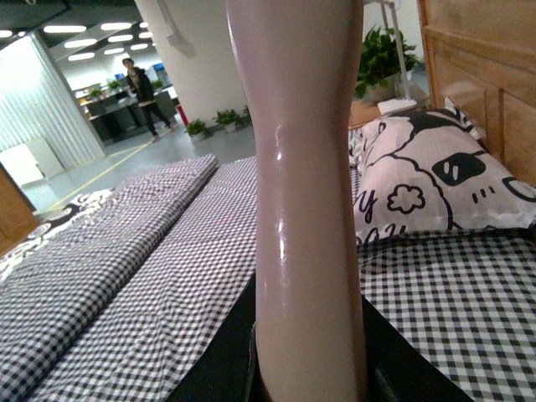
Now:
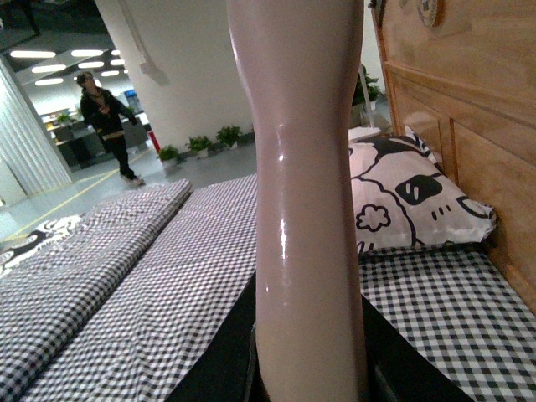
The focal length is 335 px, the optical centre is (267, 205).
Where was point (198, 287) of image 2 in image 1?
[223, 264]
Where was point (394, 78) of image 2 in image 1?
[434, 44]
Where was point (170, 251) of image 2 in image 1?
[196, 227]
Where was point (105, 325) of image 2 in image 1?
[133, 298]
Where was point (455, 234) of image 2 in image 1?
[497, 219]
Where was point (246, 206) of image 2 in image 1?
hidden
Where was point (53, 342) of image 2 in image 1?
[84, 312]
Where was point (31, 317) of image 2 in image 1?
[64, 288]
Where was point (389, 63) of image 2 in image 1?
[430, 27]
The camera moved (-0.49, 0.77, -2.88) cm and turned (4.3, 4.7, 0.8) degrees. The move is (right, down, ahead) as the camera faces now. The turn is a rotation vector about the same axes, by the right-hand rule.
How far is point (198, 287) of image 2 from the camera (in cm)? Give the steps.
Match in image 1: (223, 264)
Lens distortion: small
Corrected for the turn = (223, 264) rotated by (-4.3, -4.7, -0.8) degrees = (195, 292)
Parallax in y = 292 - 287 = 5 px, too small to triangulate
Estimated depth ~ 90.0 cm
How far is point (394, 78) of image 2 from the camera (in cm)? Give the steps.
Match in image 1: (434, 44)
Lens distortion: small
Corrected for the turn = (434, 44) rotated by (-4.3, -4.7, -0.8) degrees = (394, 77)
Parallax in y = 77 - 78 = -1 px, too small to triangulate
Estimated depth ~ 115.0 cm
